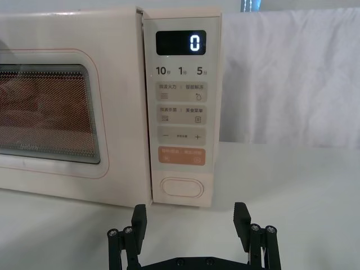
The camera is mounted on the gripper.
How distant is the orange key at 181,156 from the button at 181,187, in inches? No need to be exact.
2 inches
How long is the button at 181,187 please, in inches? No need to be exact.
2 inches
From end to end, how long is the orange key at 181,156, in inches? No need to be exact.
2 inches
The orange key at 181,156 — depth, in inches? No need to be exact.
11 inches
